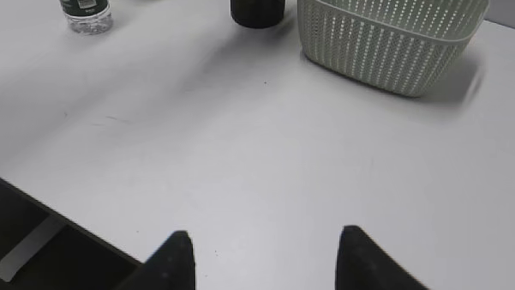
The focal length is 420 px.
Prompt: The basket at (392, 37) on the left side of the tool?
Response: No.

Prompt: tell me up or down in the wrist image to point at the basket
Use a full sentence.
Response: To be aimed dead at the basket, I should move in my camera view up.

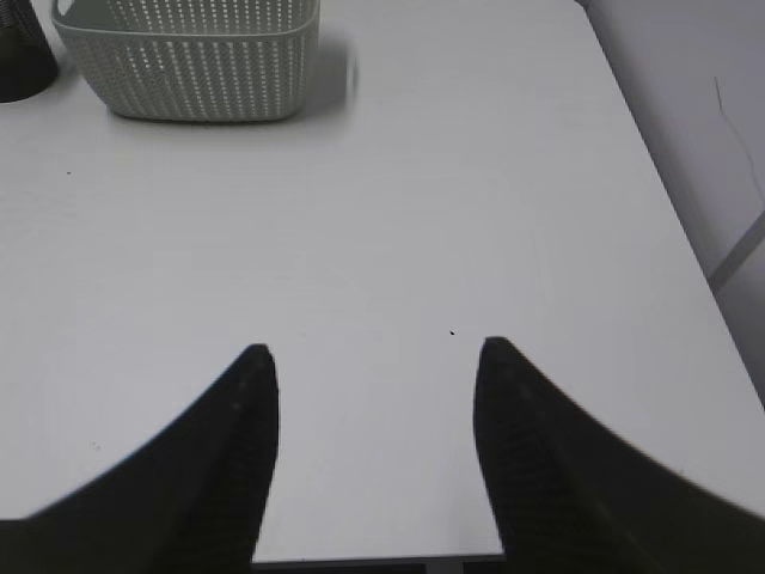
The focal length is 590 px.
Prompt: The basket at (182, 60) on the left side of the tool?
Response: Yes.

Prompt: tell me up or down in the wrist image to point at the basket at (182, 60)
Use a full sentence.
Response: To be aimed dead at the basket at (182, 60), I should move in my camera view up.

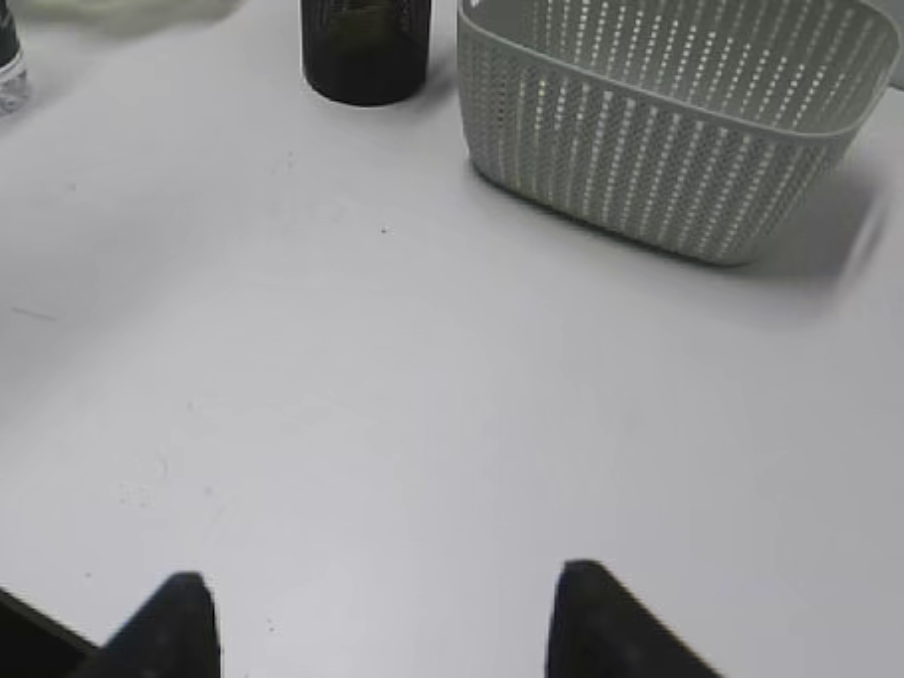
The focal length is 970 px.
Prompt: The basket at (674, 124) on the left side of the tool?
Response: No.

Prompt: tell me up or down in the wrist image to point at the basket
Use a full sentence.
Response: To be aimed dead at the basket, I should move in my camera view up.

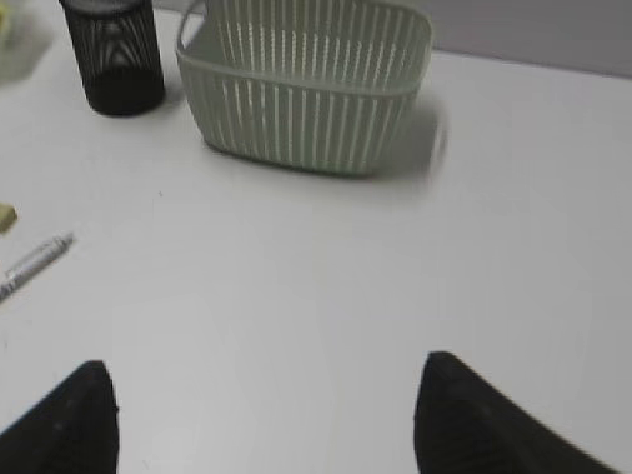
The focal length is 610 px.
Prompt: The basket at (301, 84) on the left side of the tool?
Response: No.

Prompt: tell me up or down in the wrist image to point at the basket
Use a full sentence.
Response: To be aimed dead at the basket, I should move in my camera view up.

